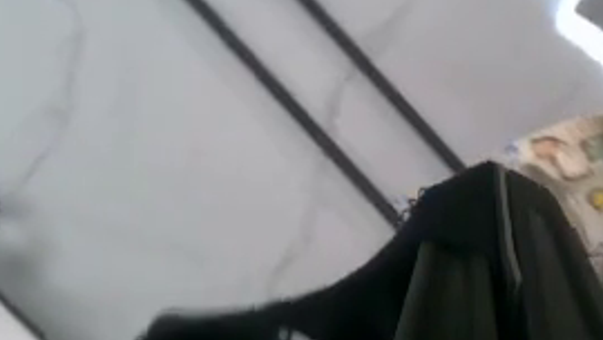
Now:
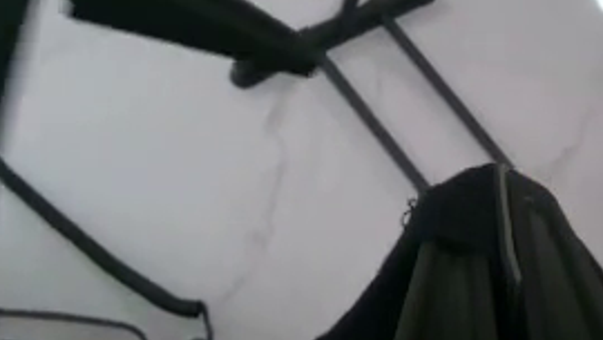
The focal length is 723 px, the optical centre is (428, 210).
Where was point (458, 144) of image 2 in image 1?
[280, 7]
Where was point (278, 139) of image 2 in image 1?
[70, 4]
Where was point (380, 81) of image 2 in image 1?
out of view
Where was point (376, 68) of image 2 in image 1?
out of view
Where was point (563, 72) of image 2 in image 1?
out of view
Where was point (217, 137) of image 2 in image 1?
out of view
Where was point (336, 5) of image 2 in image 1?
out of view
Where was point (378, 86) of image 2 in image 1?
out of view
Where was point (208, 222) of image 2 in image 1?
out of view
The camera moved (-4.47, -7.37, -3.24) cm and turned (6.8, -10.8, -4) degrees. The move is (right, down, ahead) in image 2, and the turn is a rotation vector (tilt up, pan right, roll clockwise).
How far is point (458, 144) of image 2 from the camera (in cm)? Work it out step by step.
Match in image 1: (280, 7)
Lens distortion: small
Corrected for the turn = (280, 7) rotated by (-6.8, 10.8, 4) degrees = (431, 95)
Disparity in y = 95 - 144 = -49 px
Pixels from centre = 95 - 210 = -115 px
Depth = (focal length · move down - pixels from centre · move ahead) / disparity = (723 · (-7.37) - (-115) · (-3.24)) / (-49) = (-5328.51 - 372.6) / (-49) = -5701.11 / (-49) = 116.3 cm
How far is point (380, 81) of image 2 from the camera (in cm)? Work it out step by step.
Match in image 1: out of view, so can't triangulate
Depth ≈ 117.3 cm
